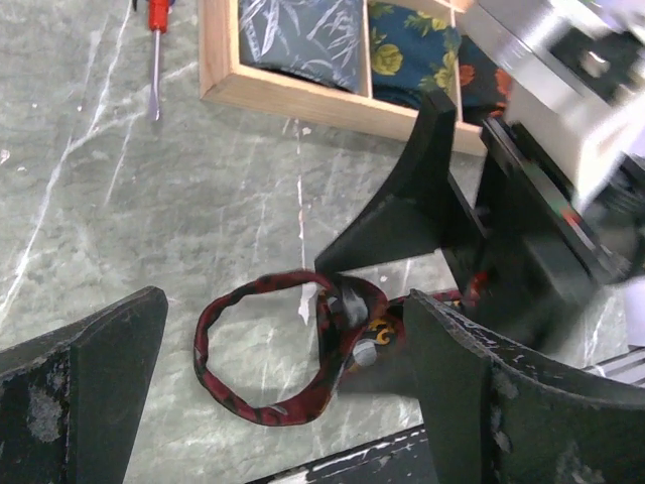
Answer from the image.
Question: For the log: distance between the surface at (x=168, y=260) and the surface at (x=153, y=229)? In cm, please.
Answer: 2.2 cm

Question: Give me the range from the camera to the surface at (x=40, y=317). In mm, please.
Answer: 228 mm

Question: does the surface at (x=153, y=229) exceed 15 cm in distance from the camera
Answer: yep

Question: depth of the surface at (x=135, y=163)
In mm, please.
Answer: 266 mm

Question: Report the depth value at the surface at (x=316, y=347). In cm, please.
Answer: 33.6 cm

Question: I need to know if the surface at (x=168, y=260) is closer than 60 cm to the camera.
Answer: yep

